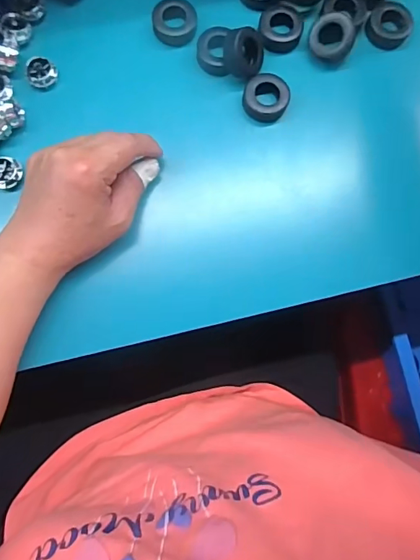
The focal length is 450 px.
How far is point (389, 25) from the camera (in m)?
0.378
